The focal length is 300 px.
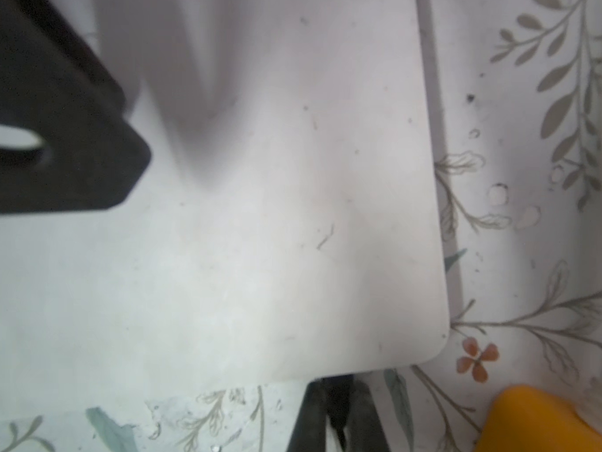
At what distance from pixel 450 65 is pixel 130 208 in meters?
0.100

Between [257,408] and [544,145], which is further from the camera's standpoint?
[257,408]

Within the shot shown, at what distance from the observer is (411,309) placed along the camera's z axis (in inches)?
3.24

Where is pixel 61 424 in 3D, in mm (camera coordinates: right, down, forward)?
(-82, 64, 113)

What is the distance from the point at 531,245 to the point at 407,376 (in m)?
0.056

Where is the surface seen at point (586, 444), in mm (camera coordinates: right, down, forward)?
(75, 53, 68)

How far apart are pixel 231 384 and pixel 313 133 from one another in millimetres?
72

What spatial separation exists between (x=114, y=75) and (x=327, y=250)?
7.1 centimetres

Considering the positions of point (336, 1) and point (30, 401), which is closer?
point (336, 1)

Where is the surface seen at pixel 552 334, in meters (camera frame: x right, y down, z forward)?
(0.082, 0.033, 0.086)

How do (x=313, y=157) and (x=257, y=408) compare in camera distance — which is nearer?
(x=313, y=157)

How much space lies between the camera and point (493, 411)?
8.9cm

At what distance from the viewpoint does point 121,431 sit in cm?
11.0

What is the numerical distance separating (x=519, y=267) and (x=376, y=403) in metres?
0.063

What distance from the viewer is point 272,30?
0.264 feet

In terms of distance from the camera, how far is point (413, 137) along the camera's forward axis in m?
0.078

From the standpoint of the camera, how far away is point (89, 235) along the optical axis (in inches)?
3.60

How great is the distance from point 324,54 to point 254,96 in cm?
2.1

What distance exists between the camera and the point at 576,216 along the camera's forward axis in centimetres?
8.2

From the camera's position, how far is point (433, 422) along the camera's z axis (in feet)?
0.308

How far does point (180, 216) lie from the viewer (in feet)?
0.288
